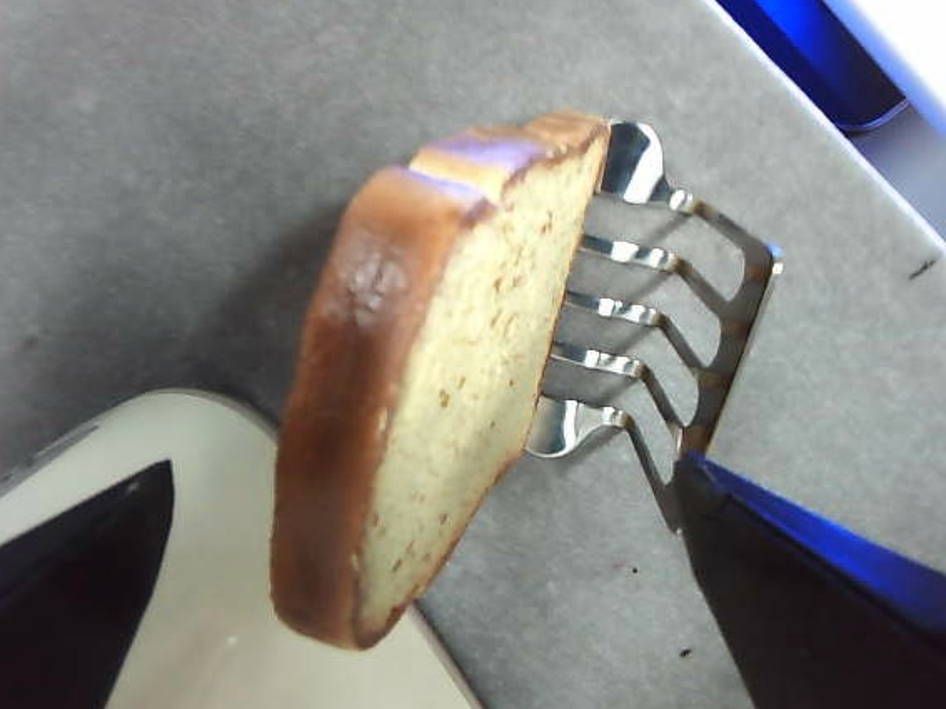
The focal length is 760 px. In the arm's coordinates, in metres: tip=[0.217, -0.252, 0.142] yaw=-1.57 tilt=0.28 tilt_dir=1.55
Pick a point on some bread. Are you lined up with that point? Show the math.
Bread: at (436, 302)
Going straight down, the gripper lands at: (440, 450)
Gap right in the image ≈ 0.003 m
Gap up in the image ≈ 0.034 m
Image right, in the arm's axes = (cos(yaw), sin(yaw)) = (cos(-1.57), sin(-1.57)) = (0.001, -1.000)
Image up, in the arm's axes = (-sin(yaw), cos(yaw)) = (1.000, 0.001)
Move = gap right × image right + gap up × image up = 0.003 × (0.001, -1.000) + 0.034 × (1.000, 0.001) = (0.034, -0.003) m
New position = tip + move = (0.217, -0.252) + (0.034, -0.003) = (0.251, -0.255) m
Length of the move = √(0.034² + (-0.003)²) = 0.034 m
Lined up (within 0.02 m)? 0.034 ≥ 0.02, so no
